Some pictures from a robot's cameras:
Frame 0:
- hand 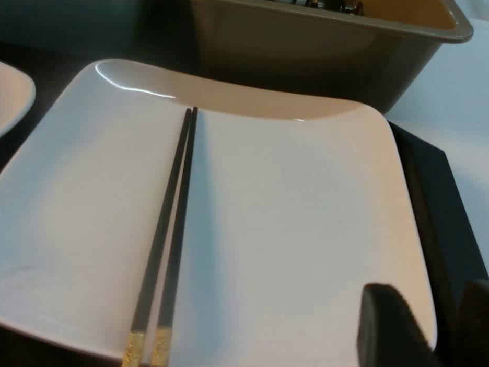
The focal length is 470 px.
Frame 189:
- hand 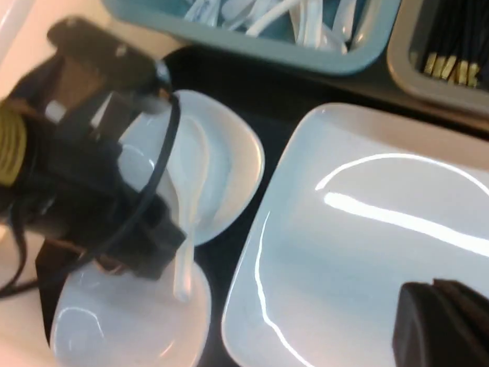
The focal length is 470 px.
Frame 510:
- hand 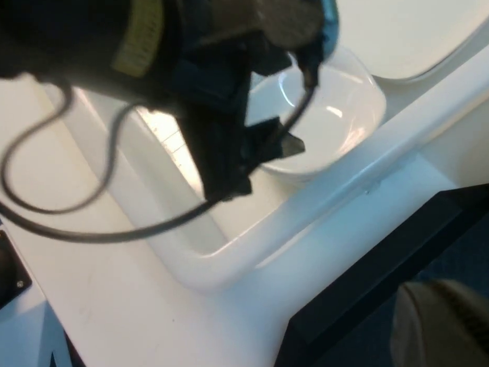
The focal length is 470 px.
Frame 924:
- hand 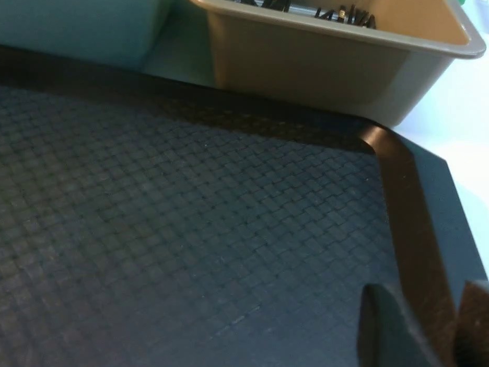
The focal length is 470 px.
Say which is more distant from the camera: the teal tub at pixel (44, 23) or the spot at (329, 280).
The teal tub at pixel (44, 23).
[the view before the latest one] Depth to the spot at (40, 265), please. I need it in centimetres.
Approximately 52.0 cm.
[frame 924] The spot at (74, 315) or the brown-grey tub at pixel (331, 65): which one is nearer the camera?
The spot at (74, 315).
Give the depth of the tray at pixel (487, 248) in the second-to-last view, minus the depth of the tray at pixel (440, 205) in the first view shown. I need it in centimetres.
11.1 cm.
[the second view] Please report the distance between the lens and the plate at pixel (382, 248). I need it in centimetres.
Approximately 37.7 cm.
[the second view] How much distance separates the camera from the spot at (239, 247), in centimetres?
Approximately 40.0 cm.
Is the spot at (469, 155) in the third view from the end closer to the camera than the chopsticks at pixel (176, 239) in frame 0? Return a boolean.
False
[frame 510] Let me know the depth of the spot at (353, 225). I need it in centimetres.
Approximately 44.1 cm.
